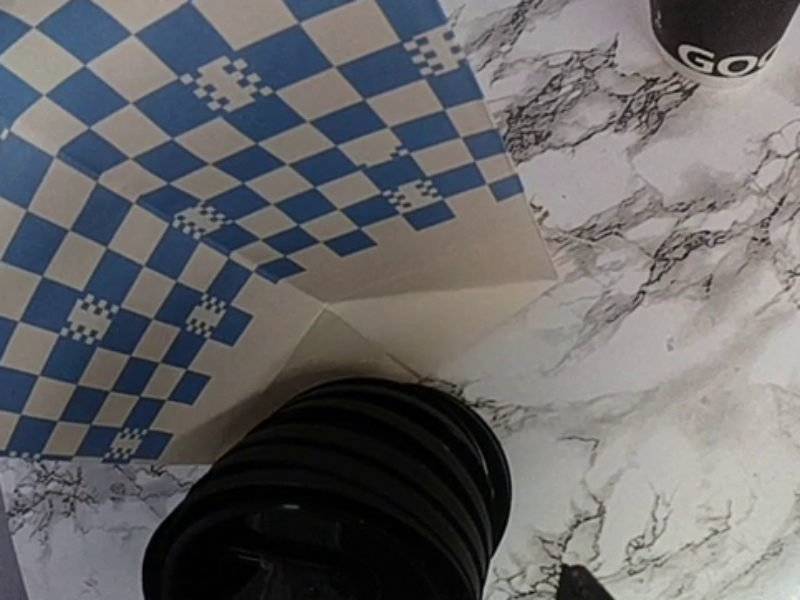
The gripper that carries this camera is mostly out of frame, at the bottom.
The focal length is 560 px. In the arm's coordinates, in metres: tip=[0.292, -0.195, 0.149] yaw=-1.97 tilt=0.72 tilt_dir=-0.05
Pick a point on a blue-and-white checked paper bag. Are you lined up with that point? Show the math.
Blue-and-white checked paper bag: pixel (125, 146)
Spot straight below the gripper: (462, 561)
Gap right in the image ≈ -0.048 m
Gap up in the image ≈ 0.083 m
Image right, in the arm's axes = (cos(yaw), sin(yaw)) = (cos(-1.97), sin(-1.97)) = (-0.389, -0.921)
Image up, in the arm's axes = (-sin(yaw), cos(yaw)) = (0.921, -0.389)
Move = gap right × image right + gap up × image up = -0.048 × (-0.389, -0.921) + 0.083 × (0.921, -0.389) = (0.095, 0.012) m
Target = tip + move = (0.292, -0.195) + (0.095, 0.012) = (0.387, -0.183) m
Length of the move = √(0.095² + 0.012²) = 0.096 m
Lined up (within 0.02 m)? 0.096 ≥ 0.02, so no
